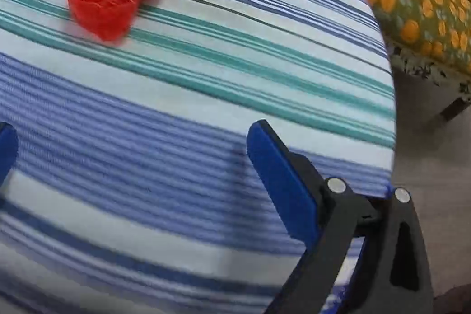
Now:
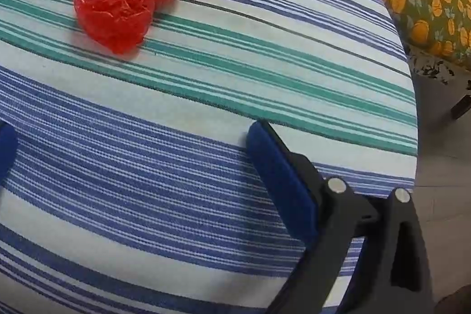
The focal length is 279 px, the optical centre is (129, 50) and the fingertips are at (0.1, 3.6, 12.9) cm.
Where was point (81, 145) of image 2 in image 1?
[69, 122]
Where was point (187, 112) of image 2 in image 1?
[166, 95]
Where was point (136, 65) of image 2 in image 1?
[121, 51]
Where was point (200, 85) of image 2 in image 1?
[180, 70]
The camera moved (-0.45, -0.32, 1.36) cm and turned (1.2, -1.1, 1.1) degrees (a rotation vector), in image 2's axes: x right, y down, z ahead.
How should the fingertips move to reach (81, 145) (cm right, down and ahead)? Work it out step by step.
Same point in image 1: (69, 122)
Lens distortion: too large to triangulate
Estimated depth ~ 11.0 cm
Right of the camera ~ -2.0 cm
Down from the camera ~ 3.9 cm
Offset = (right, down, depth) - fingertips = (-2.0, 3.9, 11.0) - (0.1, 3.6, 12.9) = (-2.1, 0.3, -1.9) cm
Would closing now pinch that exact spot? maybe
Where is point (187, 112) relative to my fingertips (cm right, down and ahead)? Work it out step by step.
Same point in image 1: (166, 95)
Lens distortion: too large to triangulate
Estimated depth ~ 11.9 cm
Right of the camera = (x - centre x) * depth / focal length = (187 - 129) * 11.9 / 279 = 2.5 cm
Down from the camera = (y - centre y) * depth / focal length = (112 - 50) * 11.9 / 279 = 2.6 cm
Offset = (right, down, depth) - fingertips = (2.5, 2.6, 11.9) - (0.1, 3.6, 12.9) = (2.4, -1.0, -1.0) cm
Would closing now pinch that exact spot? maybe
